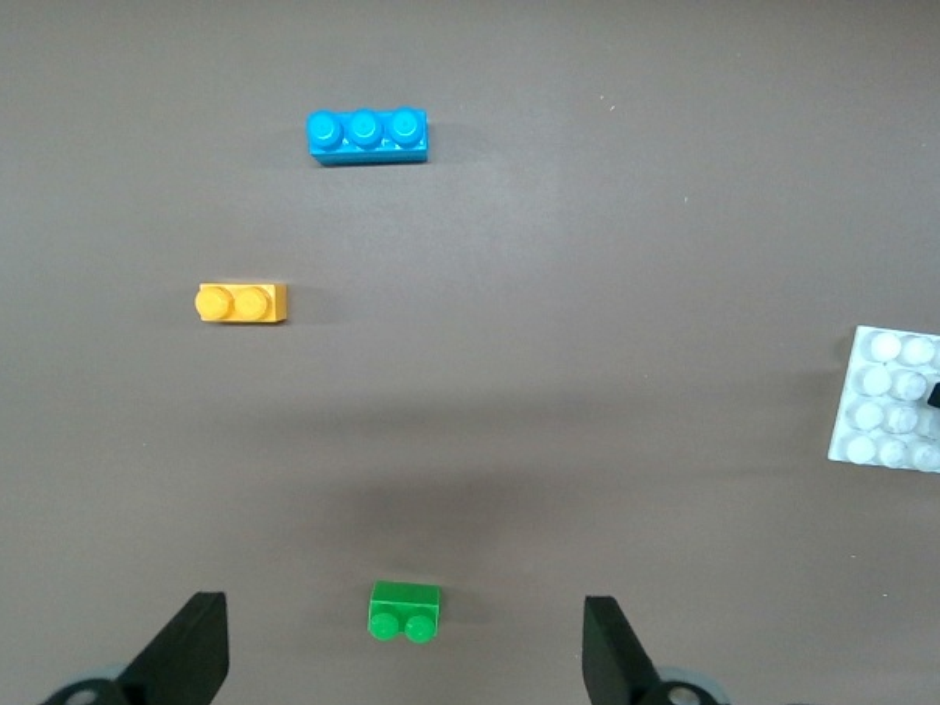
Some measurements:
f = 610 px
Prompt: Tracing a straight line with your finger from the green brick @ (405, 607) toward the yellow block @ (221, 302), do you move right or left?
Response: left

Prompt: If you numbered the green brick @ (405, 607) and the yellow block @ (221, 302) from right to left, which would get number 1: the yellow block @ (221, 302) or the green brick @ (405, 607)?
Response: the green brick

